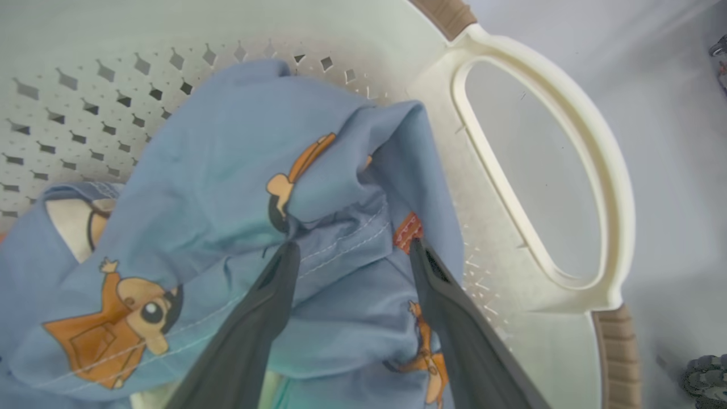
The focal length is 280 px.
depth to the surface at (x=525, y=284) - 11.2 cm
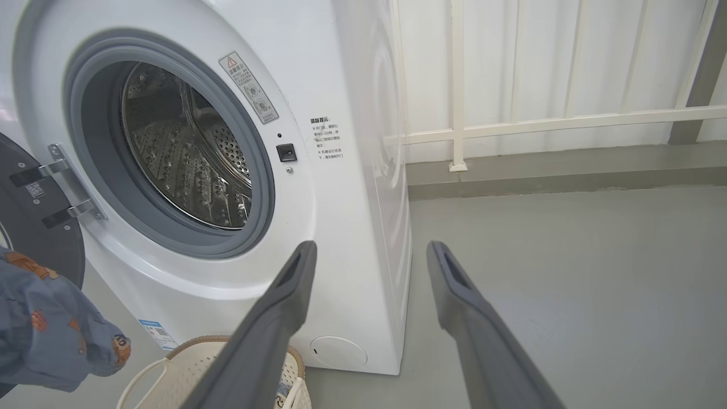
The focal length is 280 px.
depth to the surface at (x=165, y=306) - 53.5 cm
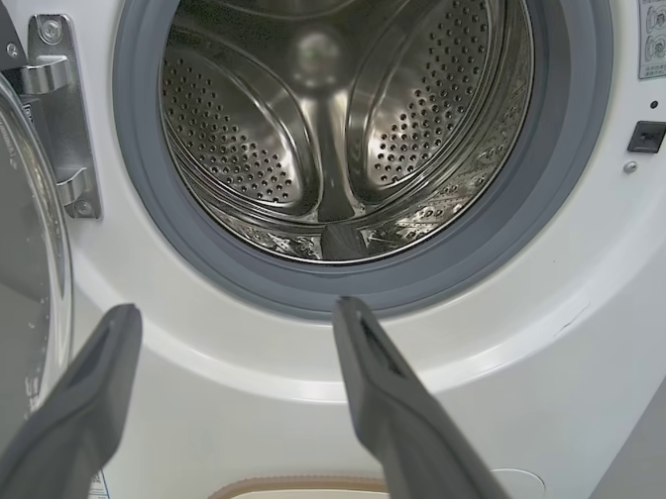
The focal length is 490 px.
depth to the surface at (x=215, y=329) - 39.8 cm
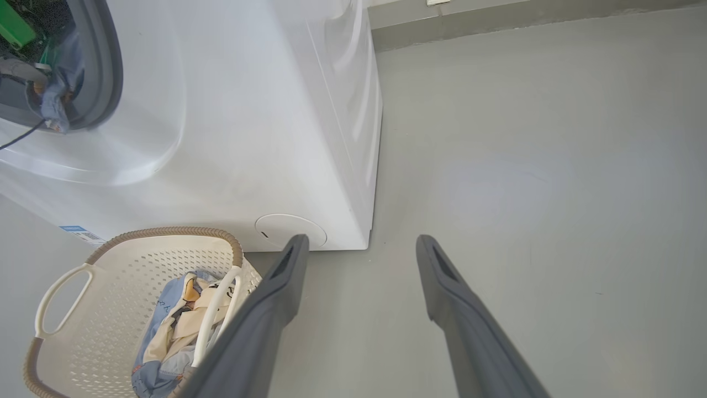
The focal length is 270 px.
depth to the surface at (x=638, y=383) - 25.7 cm
